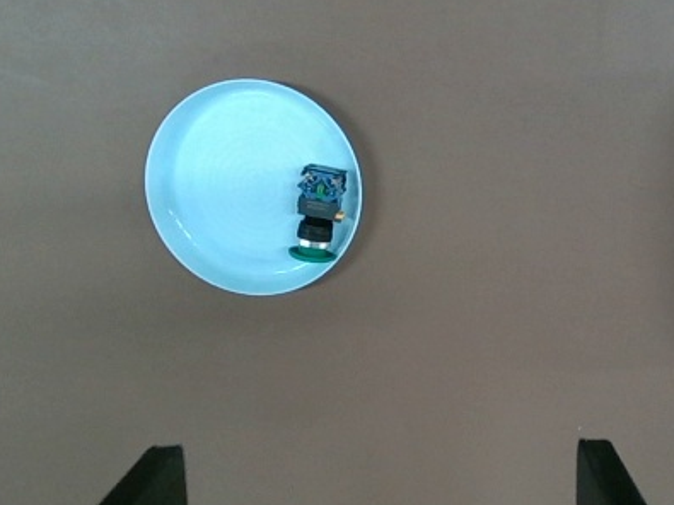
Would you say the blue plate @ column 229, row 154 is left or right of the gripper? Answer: left
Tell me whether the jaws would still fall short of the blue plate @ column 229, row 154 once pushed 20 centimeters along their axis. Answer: yep
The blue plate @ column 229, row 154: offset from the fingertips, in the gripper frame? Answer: left by 15.8 centimeters / up by 6.9 centimeters / forward by 40.5 centimeters
